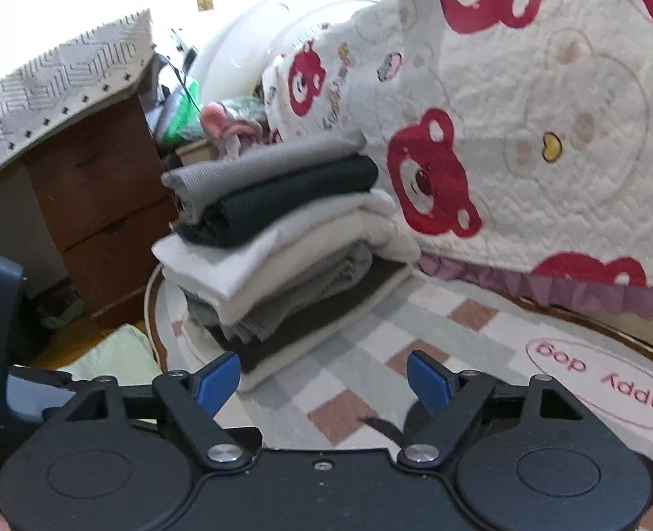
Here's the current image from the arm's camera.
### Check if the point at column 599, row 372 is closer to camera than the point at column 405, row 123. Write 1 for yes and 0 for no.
1

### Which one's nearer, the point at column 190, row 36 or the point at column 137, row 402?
point at column 137, row 402

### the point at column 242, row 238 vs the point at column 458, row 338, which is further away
point at column 458, row 338

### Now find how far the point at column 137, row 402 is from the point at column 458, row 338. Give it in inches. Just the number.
18.2

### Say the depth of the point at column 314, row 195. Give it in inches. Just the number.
16.2

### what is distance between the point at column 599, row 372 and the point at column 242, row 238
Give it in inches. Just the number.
19.0

